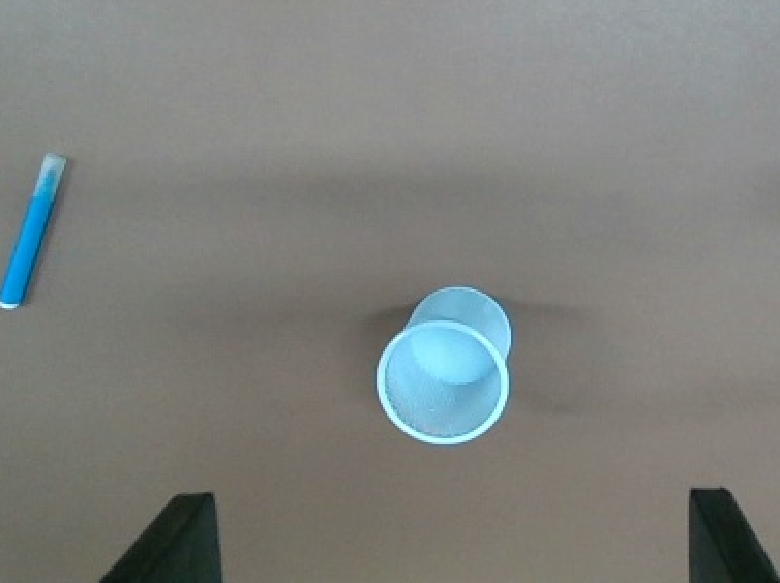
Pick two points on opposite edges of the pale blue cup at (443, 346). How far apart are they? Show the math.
True size: about 11.5 cm
Edges: (443, 290), (443, 443)
Apparent size = 443 - 290 = 153 px
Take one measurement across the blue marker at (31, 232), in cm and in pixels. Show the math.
True size: about 13.2 cm
Edges: (7, 309), (56, 156)
Apparent size = sqrt((56 - 7)^2 + (309 - 156)^2) = 161 px
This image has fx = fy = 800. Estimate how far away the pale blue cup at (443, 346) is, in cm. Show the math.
Distance = focal length * true size / apparent size = 800 * 11.5 / 153 = 60.1 cm
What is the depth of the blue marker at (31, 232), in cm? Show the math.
Distance = focal length * true size / apparent size = 800 * 13.2 / 161 = 65.6 cm
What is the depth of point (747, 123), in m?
0.60
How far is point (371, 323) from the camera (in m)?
0.64
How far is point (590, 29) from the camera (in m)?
0.59
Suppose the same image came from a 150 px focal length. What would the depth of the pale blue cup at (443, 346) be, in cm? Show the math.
Distance = focal length * true size / apparent size = 150 * 11.5 / 153 = 11.3 cm
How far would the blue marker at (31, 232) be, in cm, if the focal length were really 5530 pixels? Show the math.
Distance = focal length * true size / apparent size = 5530 * 13.2 / 161 = 453.4 cm
